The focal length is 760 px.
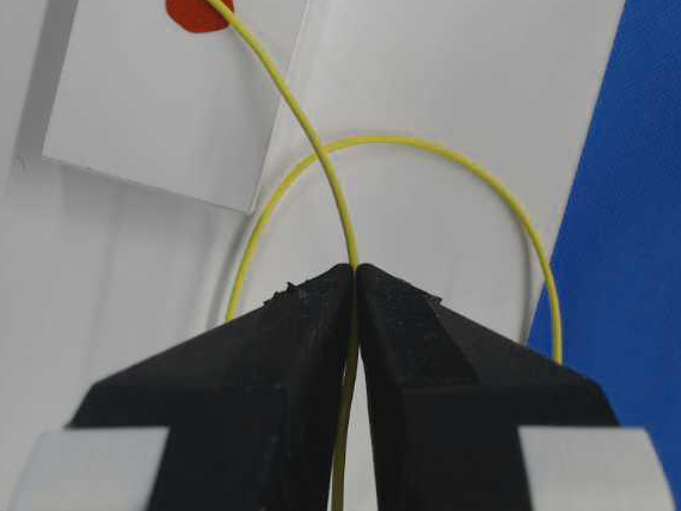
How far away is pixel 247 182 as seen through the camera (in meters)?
0.20

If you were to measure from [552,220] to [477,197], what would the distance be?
2.3 centimetres

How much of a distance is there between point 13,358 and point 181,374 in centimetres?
15.1

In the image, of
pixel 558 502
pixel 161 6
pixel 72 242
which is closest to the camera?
pixel 558 502

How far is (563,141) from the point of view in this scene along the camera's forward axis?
21.7 cm

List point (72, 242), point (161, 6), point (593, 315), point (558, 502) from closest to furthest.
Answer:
point (558, 502) → point (161, 6) → point (72, 242) → point (593, 315)

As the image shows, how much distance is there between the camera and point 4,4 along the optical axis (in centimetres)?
20.1

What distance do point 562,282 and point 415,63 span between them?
0.08 meters

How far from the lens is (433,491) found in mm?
66

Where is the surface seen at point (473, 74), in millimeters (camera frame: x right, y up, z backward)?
(37, 51, -213)

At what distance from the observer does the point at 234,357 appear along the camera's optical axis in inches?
3.48

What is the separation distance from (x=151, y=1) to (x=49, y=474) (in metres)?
0.15

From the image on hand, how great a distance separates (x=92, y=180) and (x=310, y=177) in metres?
0.06

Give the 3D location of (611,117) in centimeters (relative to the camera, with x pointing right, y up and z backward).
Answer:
(8.1, 4.1, -22.7)

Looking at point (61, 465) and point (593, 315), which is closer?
point (61, 465)

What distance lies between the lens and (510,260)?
0.725 ft

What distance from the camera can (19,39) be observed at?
20.2 cm

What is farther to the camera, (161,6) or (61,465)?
(161,6)

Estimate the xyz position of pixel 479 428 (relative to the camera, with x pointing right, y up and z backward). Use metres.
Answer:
(0.013, -0.016, -0.072)

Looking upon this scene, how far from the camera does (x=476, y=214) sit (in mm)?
218

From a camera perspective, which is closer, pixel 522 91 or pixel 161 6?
pixel 161 6

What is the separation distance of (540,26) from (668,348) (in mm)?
107

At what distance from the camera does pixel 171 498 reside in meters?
0.06
